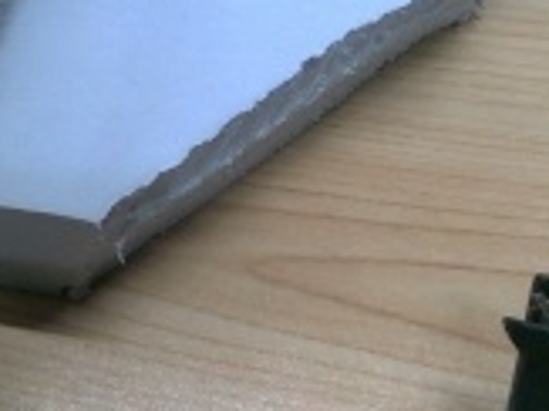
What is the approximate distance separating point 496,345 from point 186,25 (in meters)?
0.074

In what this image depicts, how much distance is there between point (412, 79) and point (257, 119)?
0.050 m

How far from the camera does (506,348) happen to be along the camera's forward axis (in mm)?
122

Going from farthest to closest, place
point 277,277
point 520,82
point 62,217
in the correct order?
point 520,82 > point 277,277 > point 62,217

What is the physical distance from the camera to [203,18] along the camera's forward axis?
0.135 m

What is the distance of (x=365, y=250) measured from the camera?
13.1cm

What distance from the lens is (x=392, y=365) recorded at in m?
0.117

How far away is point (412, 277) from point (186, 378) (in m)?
0.043

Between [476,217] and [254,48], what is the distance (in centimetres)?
4.9

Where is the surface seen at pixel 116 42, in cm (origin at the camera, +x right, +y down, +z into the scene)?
(-2.8, -2.9, 12.8)

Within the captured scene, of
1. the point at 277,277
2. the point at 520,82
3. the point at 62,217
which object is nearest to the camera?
the point at 62,217

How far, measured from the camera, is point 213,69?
0.414 ft

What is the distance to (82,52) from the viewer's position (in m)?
0.125

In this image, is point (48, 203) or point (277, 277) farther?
point (277, 277)

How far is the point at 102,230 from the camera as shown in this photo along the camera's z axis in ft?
0.344

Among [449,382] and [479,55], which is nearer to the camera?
[449,382]

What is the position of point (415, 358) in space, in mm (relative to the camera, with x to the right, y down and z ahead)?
(21, 24, 118)

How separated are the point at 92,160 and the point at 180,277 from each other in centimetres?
2.6

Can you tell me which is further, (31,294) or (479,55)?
(479,55)

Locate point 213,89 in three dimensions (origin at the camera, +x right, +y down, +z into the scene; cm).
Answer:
(-1.0, -1.9, 12.3)

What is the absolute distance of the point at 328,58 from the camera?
13.5 centimetres

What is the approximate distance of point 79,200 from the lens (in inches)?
4.09

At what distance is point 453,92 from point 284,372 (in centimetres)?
7.6
